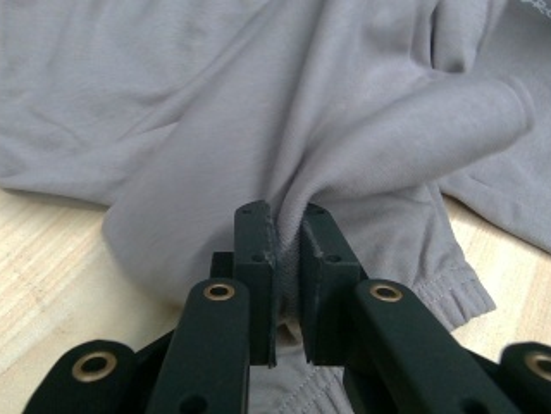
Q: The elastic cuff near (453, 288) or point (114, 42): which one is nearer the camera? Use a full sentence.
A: Of the elastic cuff near (453, 288) and point (114, 42), the lower depth value goes to the elastic cuff near (453, 288).
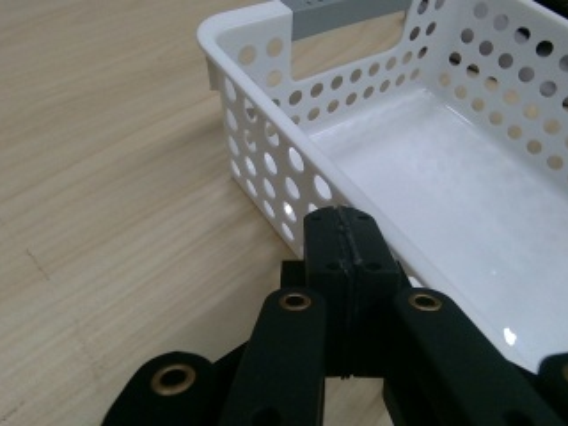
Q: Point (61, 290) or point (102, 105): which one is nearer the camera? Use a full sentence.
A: Of point (61, 290) and point (102, 105), the lower depth value goes to point (61, 290).
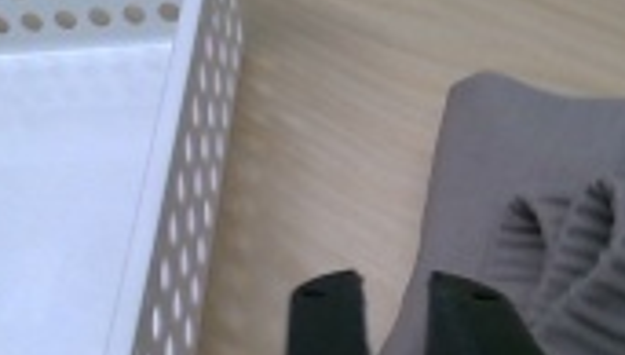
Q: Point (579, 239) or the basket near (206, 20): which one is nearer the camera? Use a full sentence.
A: Of point (579, 239) and the basket near (206, 20), the lower depth value goes to point (579, 239).
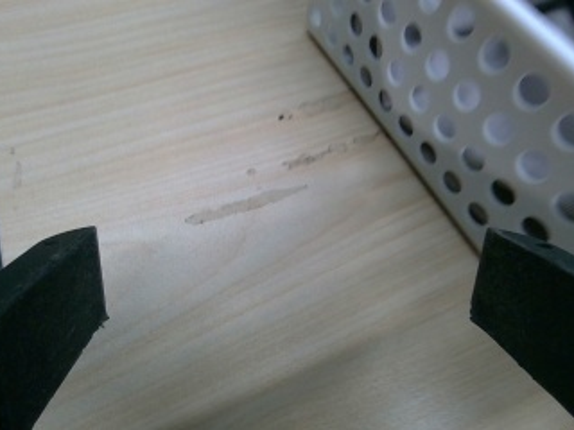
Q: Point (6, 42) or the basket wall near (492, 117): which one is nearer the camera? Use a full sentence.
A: Of point (6, 42) and the basket wall near (492, 117), the lower depth value goes to the basket wall near (492, 117).
